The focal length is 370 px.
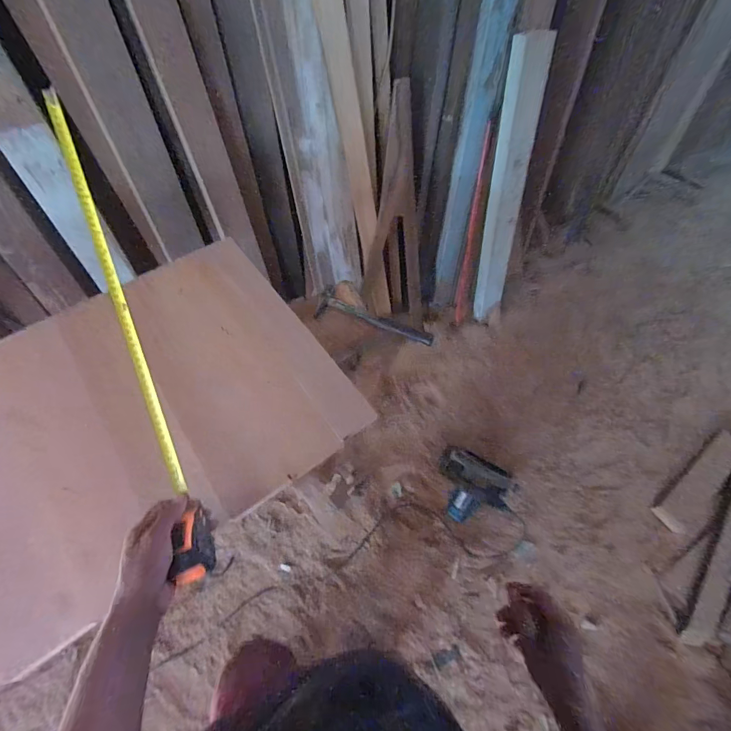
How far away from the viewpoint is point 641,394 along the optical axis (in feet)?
5.19

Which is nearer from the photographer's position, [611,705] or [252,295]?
[252,295]

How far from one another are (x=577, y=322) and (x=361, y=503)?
1382mm

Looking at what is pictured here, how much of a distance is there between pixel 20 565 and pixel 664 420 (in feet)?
6.42

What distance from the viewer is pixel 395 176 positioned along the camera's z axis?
1.21 meters

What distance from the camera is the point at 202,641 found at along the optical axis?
3.636ft

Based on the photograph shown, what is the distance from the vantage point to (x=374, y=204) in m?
1.23

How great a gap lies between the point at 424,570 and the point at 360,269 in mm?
1083

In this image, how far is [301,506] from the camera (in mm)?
1307

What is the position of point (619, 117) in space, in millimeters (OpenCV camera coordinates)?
(1134, -1104, 1658)

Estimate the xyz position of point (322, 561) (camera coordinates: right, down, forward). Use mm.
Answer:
(-144, 653, 1242)

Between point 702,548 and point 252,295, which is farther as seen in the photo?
point 702,548

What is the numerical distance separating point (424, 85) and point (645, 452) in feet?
5.15

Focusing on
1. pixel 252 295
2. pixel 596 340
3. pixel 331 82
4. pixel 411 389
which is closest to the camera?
pixel 252 295

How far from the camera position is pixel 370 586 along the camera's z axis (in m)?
1.21

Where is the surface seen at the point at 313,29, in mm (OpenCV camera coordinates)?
(-123, -797, 881)

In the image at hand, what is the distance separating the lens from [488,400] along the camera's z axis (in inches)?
60.16

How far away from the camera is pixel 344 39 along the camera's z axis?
0.91 m

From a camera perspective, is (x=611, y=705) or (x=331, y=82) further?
(x=611, y=705)

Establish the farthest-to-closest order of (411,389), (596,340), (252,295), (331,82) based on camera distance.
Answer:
(596,340) > (411,389) > (331,82) > (252,295)

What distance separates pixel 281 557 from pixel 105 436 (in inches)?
32.73

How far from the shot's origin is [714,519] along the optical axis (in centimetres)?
129.1

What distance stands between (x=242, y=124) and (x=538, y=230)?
1417 millimetres
